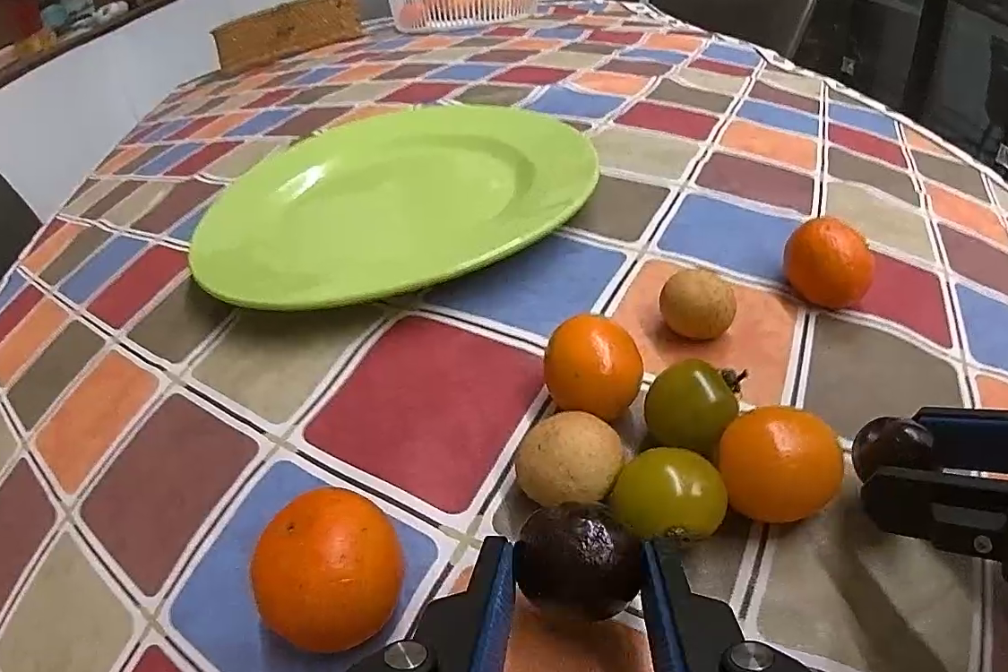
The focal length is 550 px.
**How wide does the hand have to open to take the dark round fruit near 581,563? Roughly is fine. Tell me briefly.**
I'd put it at 27 mm.

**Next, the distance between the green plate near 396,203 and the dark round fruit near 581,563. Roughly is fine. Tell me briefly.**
roughly 229 mm

